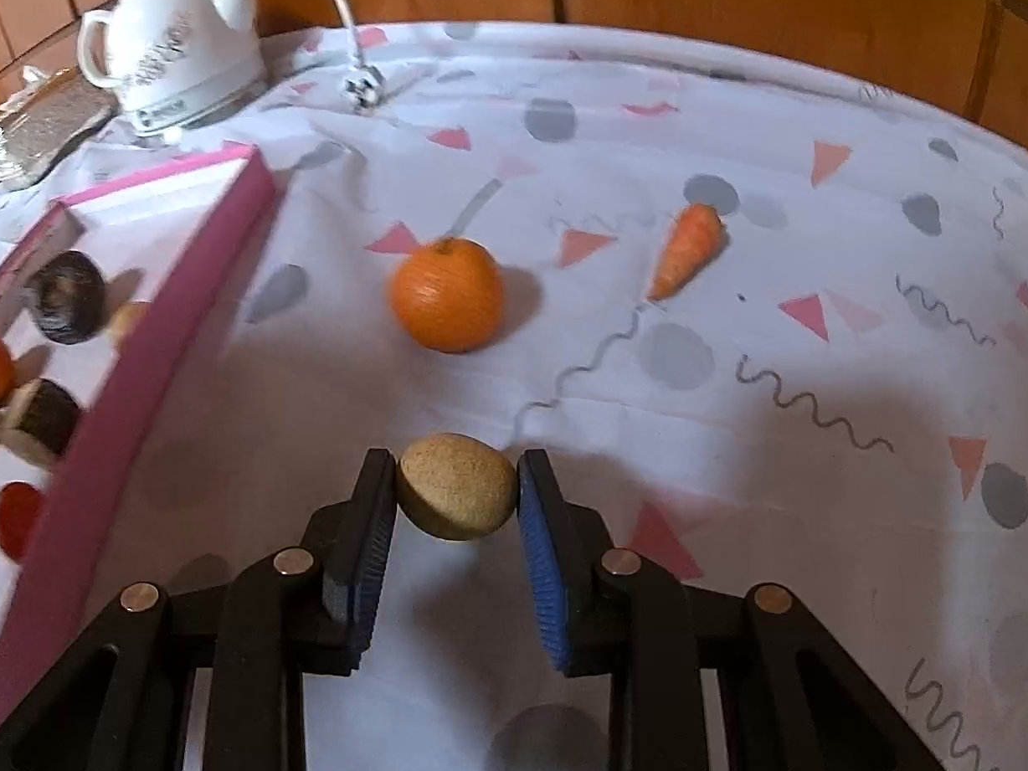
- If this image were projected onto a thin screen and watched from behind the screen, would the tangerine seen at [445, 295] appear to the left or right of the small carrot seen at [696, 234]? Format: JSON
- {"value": "right"}
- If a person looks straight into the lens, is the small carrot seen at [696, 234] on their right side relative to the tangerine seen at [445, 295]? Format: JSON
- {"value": "no"}
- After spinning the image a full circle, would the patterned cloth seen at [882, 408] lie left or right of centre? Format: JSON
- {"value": "right"}
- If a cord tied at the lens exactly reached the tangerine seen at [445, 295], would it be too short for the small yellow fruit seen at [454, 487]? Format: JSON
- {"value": "no"}
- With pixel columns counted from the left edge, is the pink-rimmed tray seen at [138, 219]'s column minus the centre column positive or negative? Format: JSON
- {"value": "negative"}
